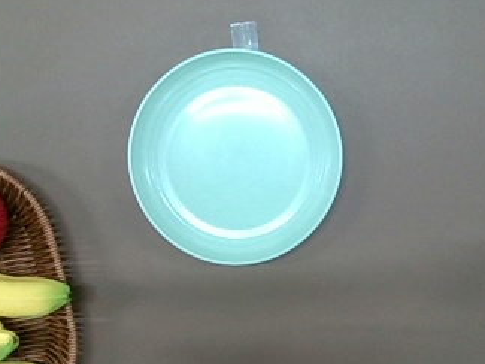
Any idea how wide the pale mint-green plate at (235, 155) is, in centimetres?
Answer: 19.9
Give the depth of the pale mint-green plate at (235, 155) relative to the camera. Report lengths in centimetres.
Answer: 54.9
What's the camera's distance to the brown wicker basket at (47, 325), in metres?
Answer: 0.582
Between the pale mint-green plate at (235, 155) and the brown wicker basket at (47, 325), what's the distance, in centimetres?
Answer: 25.5
